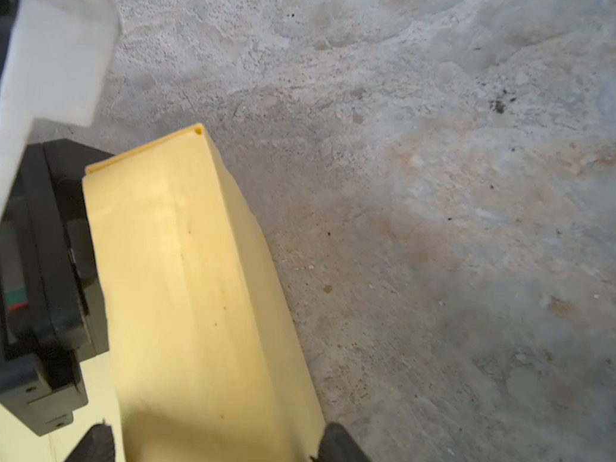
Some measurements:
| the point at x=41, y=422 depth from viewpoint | 118 mm |
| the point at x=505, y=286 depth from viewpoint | 192 mm |
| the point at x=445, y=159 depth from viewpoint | 206 mm |
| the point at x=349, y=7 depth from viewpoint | 229 mm |
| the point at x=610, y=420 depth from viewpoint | 180 mm |
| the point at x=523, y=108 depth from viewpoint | 207 mm |
